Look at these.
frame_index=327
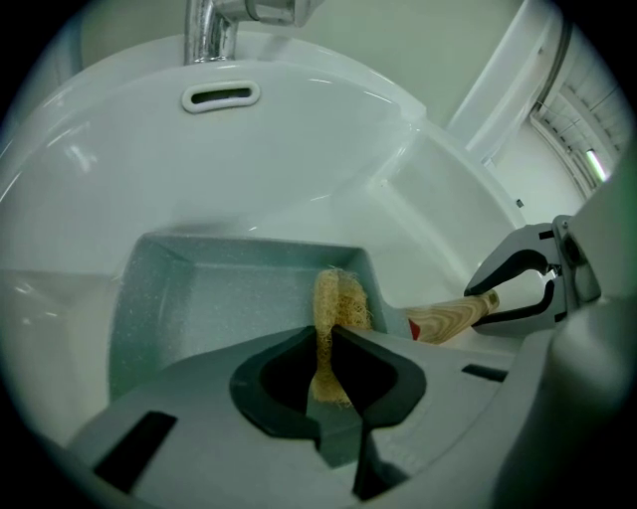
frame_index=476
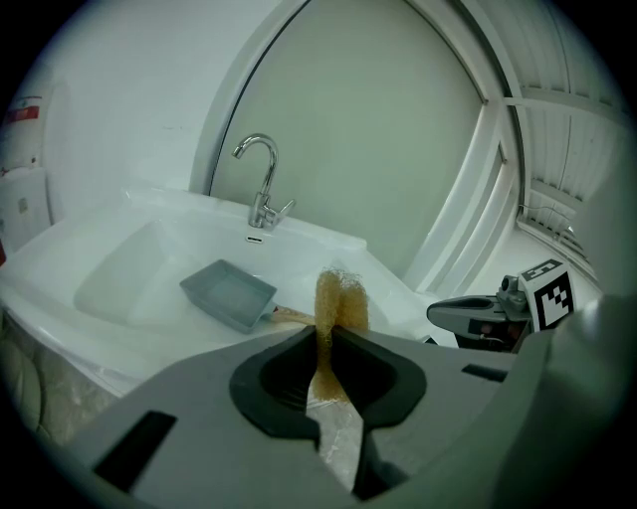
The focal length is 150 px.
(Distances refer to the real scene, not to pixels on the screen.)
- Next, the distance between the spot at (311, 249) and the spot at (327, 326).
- approximately 43.1 cm
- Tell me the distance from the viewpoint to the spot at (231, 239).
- approximately 40.9 cm
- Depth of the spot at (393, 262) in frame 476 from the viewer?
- approximately 117.1 cm
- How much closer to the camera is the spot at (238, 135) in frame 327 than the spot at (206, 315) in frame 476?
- 18.8 cm
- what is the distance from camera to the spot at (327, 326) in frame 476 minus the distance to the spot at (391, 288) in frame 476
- approximately -39.5 cm
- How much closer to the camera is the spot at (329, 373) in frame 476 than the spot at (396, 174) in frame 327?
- 14.0 cm
